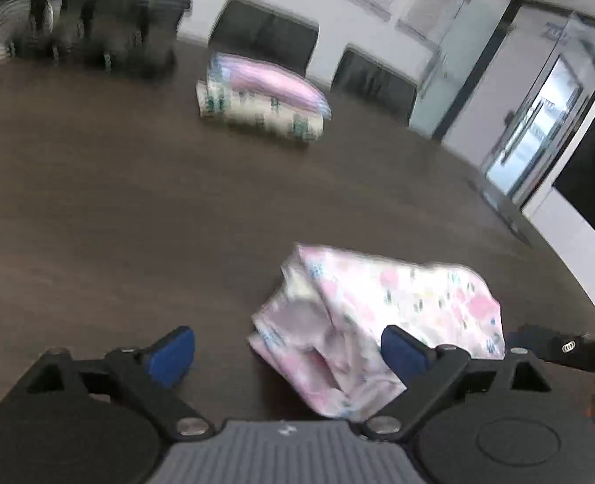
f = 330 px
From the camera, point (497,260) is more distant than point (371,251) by 7.6 inches.
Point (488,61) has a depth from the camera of 113.9 inches.
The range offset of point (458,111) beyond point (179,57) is 105.3 inches.
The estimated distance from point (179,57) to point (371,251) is 24.1 inches.
